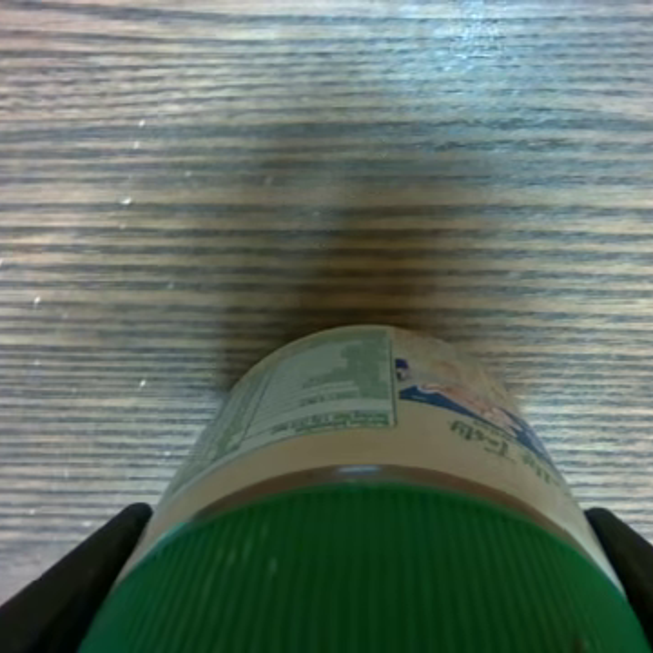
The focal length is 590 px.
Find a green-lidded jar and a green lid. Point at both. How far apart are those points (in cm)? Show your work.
Green-lidded jar: pixel (367, 526), depth: about 5.5 cm
Green lid: pixel (343, 565), depth: about 5.2 cm
Offset across the image: about 0.3 cm
Depth offset = 5.5 - 5.2 = 0.3 cm
Distance = sqrt(offset across the image^2 + depth offset^2) = sqrt(0.3^2 + 0.3^2) = 0.4 cm
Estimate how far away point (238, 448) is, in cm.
7.2
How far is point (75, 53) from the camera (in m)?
0.107
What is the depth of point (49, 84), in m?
0.109
